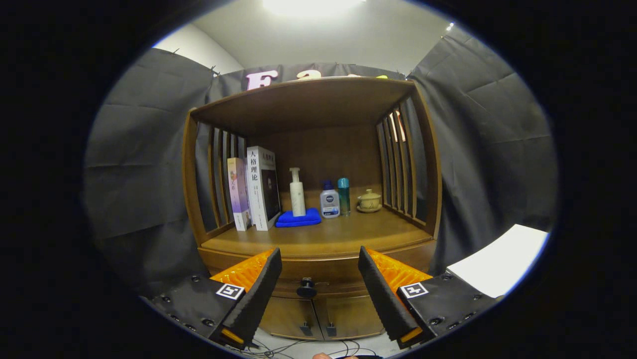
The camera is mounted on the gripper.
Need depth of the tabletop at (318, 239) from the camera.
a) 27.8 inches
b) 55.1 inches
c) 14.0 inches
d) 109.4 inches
c) 14.0 inches

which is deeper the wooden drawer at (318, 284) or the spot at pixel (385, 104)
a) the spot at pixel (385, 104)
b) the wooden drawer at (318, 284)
a) the spot at pixel (385, 104)

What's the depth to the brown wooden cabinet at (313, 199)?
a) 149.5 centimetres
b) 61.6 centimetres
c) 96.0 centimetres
b) 61.6 centimetres

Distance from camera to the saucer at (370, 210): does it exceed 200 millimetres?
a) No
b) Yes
b) Yes

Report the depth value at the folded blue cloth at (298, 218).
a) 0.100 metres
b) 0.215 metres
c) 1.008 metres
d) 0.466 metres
d) 0.466 metres

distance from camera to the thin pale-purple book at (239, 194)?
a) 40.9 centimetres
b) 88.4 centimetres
a) 40.9 centimetres

